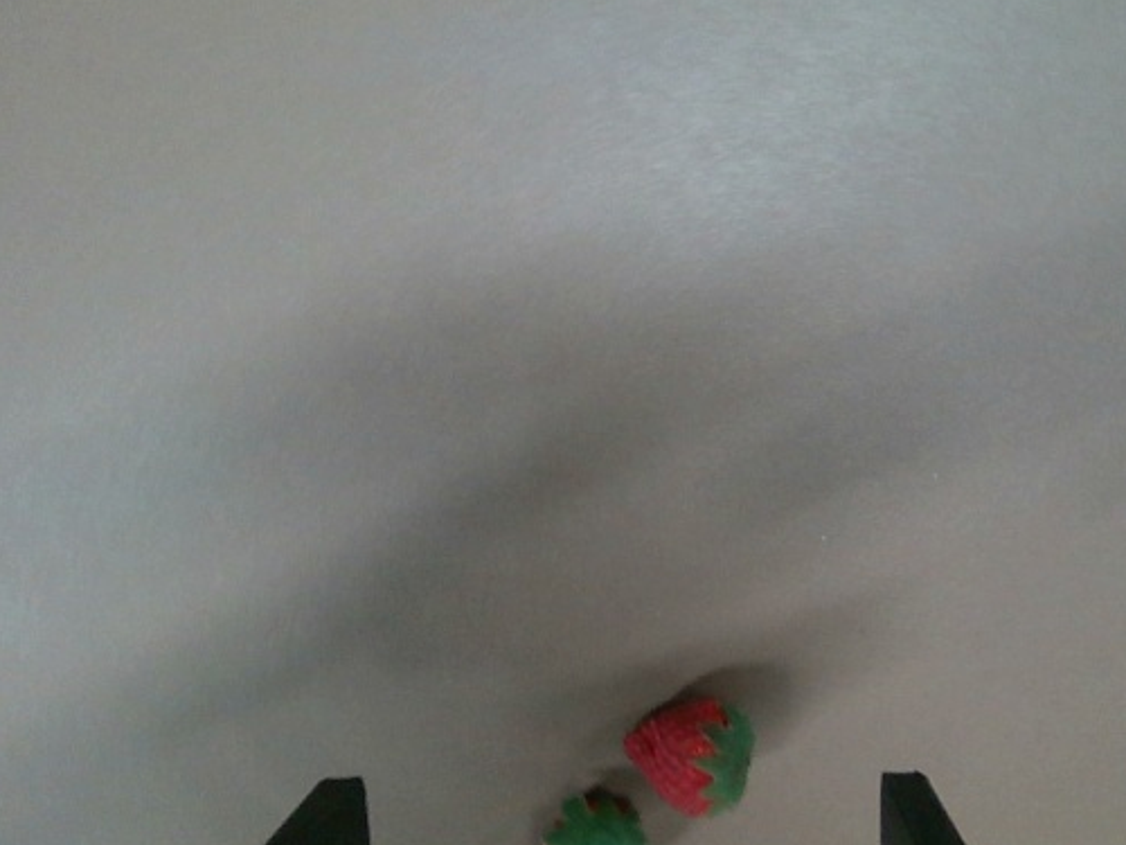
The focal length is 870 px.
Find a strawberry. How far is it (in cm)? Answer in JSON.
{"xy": [690, 749], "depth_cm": 23.2}
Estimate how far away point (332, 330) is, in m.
0.218
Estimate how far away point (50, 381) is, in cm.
21.6
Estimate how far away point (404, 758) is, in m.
0.252
